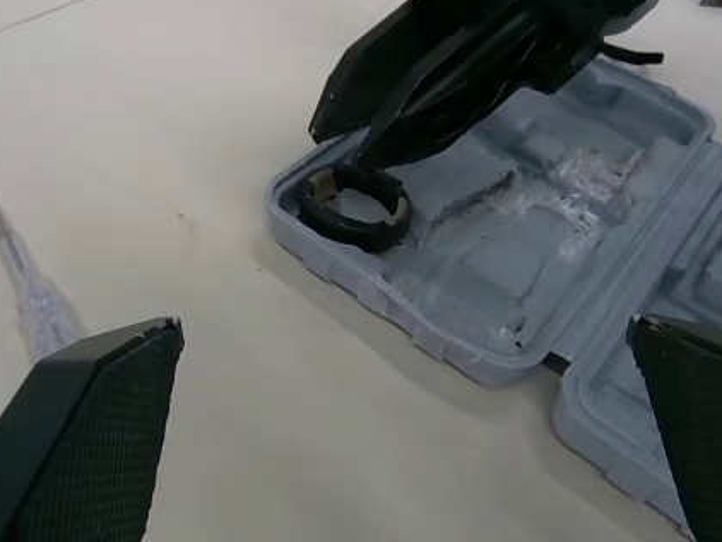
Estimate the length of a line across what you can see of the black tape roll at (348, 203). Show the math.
Real span ~ 4.5 cm
Opposite edges: (300, 187), (409, 223)
Span in the image = sqrt((409 - 300)**2 + (223 - 187)**2) = 115 px
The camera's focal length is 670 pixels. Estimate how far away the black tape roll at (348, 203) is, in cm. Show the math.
Distance from the camera = focal length * real span / span in the image = 670 * 4.5 / 115 = 26.2 cm
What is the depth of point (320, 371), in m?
0.23
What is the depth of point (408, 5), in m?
0.23
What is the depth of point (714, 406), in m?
0.08
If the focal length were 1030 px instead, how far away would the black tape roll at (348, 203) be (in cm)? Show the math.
Distance from the camera = focal length * real span / span in the image = 1030 * 4.5 / 115 = 40.3 cm
